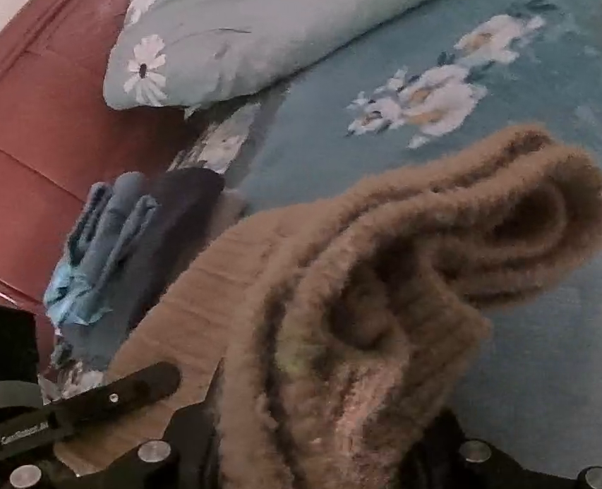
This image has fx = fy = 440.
Prompt: camera to point column 547, row 257 longer than camera to point column 521, row 396? Reply YES or NO.
Response: NO

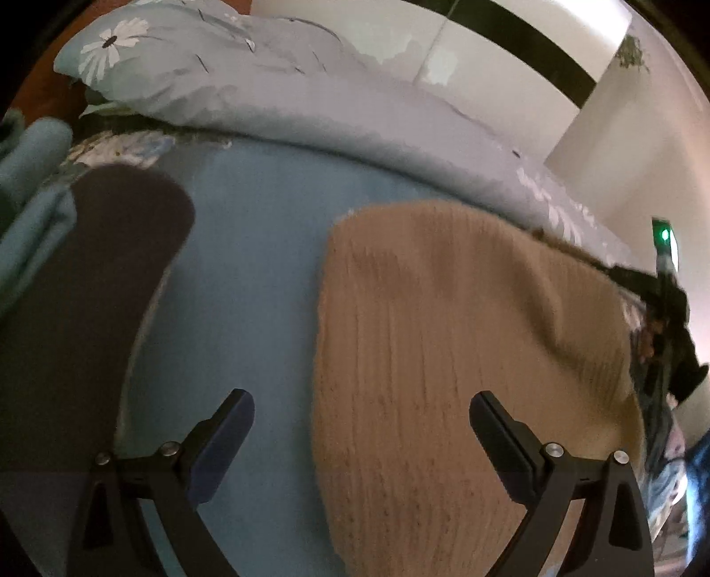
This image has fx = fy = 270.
Prompt: camera to point column 532, row 387 longer than camera to point column 313, row 515? Reply YES or NO.
Response: YES

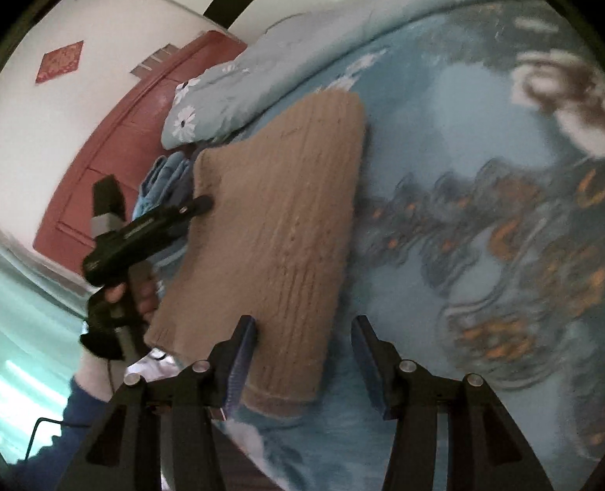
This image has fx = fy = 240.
Prompt: camera to point column 133, row 385 longer than camera to point column 340, row 208? Reply YES or NO.
Response: NO

